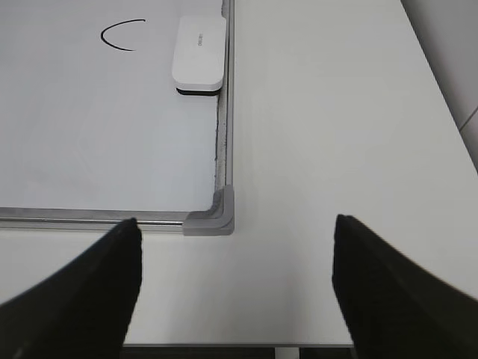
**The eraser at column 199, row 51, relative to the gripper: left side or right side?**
left

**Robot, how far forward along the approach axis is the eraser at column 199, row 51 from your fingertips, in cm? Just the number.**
37.3

